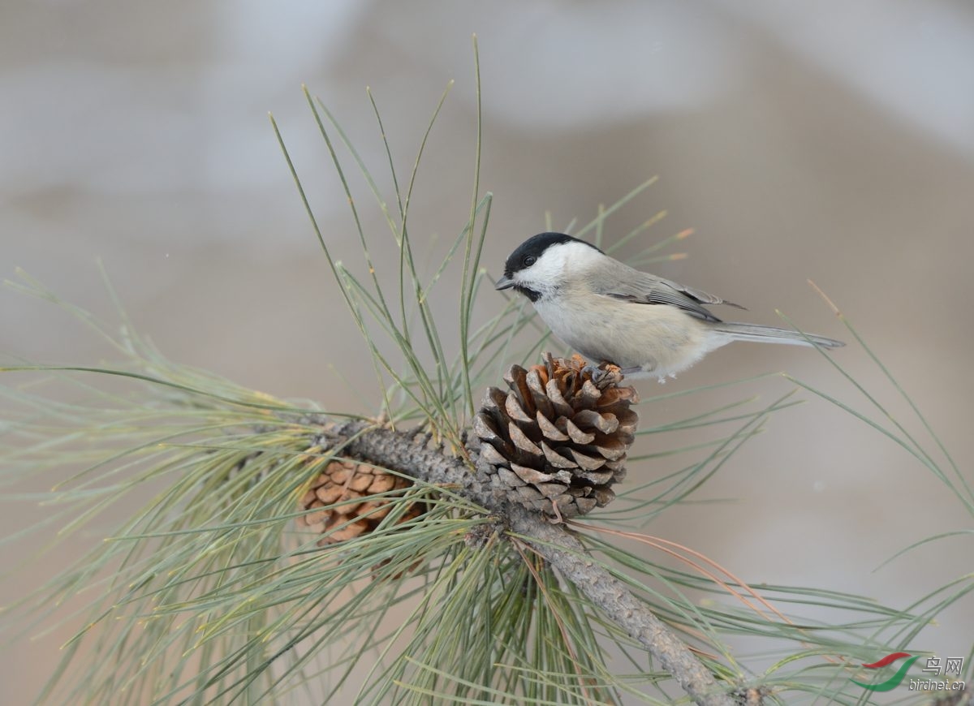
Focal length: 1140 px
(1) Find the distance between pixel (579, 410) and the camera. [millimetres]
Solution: Around 325 millimetres
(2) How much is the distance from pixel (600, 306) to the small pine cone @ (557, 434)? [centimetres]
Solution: Around 9.9 centimetres
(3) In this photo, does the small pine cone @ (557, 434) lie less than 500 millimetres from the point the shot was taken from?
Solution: Yes
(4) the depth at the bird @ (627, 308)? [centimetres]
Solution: Around 41.2 centimetres
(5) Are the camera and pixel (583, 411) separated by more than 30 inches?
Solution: No
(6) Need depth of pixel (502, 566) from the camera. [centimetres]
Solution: Around 33.8 centimetres
